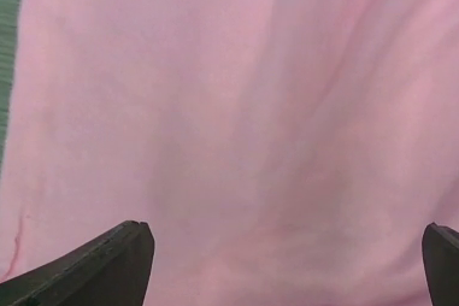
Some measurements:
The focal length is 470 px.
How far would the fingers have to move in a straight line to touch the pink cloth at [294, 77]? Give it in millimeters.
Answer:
105 mm
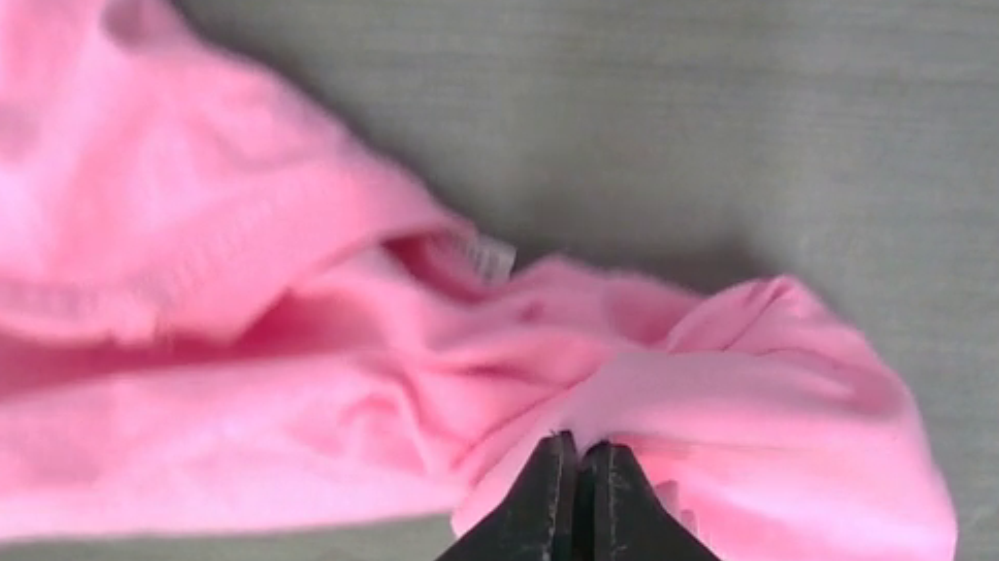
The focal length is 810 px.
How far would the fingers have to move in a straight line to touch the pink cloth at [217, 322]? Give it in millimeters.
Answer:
124 mm
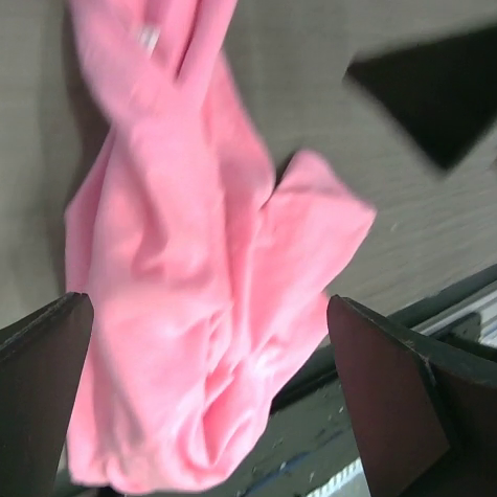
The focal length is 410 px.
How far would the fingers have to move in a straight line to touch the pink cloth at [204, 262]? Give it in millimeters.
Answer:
106 mm
